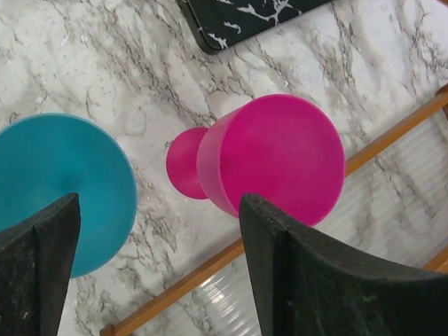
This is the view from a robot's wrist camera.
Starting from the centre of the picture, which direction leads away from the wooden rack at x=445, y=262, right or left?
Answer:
left
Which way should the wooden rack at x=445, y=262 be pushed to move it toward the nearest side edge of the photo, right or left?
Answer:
right
